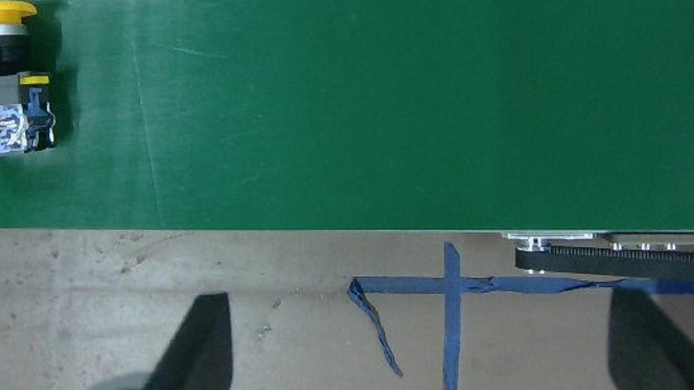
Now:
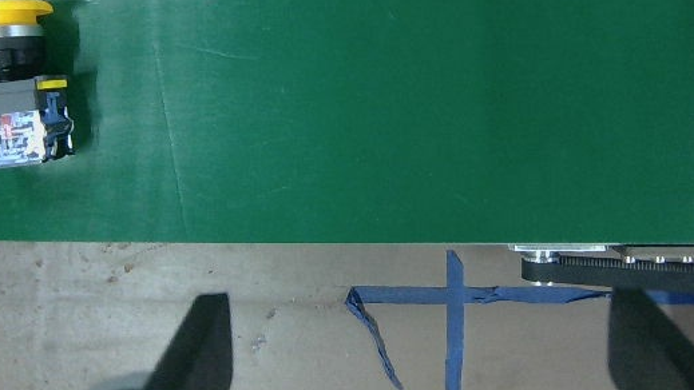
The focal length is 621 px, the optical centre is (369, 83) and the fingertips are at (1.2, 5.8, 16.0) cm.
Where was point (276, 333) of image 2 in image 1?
[280, 321]
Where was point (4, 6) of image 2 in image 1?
out of view
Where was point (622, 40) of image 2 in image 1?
[606, 40]
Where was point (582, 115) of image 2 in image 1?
[568, 109]
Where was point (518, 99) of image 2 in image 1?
[506, 95]
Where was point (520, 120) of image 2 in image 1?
[509, 114]
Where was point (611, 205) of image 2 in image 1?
[598, 194]
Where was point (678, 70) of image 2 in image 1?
[660, 67]
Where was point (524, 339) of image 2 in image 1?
[520, 328]
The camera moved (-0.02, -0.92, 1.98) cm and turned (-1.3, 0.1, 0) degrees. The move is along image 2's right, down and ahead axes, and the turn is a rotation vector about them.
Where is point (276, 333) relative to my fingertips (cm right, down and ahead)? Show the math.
In image 1: (280, 321)
Lens distortion: small
Without the rotation = (280, 321) rotated by (1.3, -0.1, 0) degrees = (280, 305)
Parallax in y = 305 - 333 = -28 px
Pixels from centre = 305 - 83 = 222 px
Depth = (focal length × move down - pixels from centre × move ahead) / parallax = (621 × (-0.92) - 222 × 1.98) / (-28) = (-571.32 - 439.56) / (-28) = -1010.88 / (-28) = 36.1 cm
Right of the camera = (x - centre x) × depth / focal length = (276 - 369) × 36.1 / 621 = -5.4 cm
Down from the camera = (y - centre y) × depth / focal length = (333 - 83) × 36.1 / 621 = 14.5 cm
From the fingertips = (right, down, depth) - fingertips = (-5.4, 14.5, 36.1) - (1.2, 5.8, 16.0) = (-6.6, 8.7, 20.1) cm
Would closing now pinch that exact spot? no
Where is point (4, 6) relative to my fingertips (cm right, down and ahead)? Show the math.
In image 1: out of view, so can't triangulate
Depth by eye ≈ 29.8 cm
Right of the camera = (x - centre x) × depth / focal length = (4 - 369) × 29.8 / 621 = -17.5 cm
Down from the camera = (y - centre y) × depth / focal length = (6 - 83) × 29.8 / 621 = -3.7 cm
From the fingertips = (right, down, depth) - fingertips = (-17.5, -3.7, 29.8) - (1.2, 5.8, 16.0) = (-18.7, -9.5, 13.8) cm
Would closing now pinch that exact spot? no
